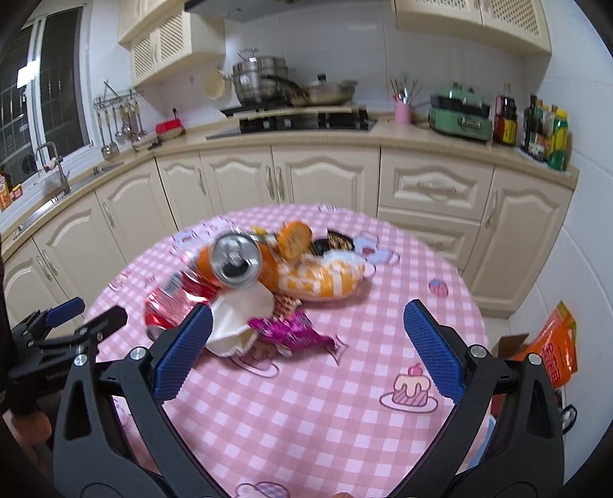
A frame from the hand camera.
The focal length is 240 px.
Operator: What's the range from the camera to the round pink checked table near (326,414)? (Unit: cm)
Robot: 16 cm
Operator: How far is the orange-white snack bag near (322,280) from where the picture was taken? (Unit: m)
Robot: 0.25 m
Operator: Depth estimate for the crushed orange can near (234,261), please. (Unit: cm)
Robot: 21 cm
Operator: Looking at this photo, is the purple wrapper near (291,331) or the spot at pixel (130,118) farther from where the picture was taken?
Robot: the spot at pixel (130,118)
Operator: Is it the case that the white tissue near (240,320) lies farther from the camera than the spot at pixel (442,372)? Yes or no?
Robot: yes
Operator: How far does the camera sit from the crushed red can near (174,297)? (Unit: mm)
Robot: 242 mm
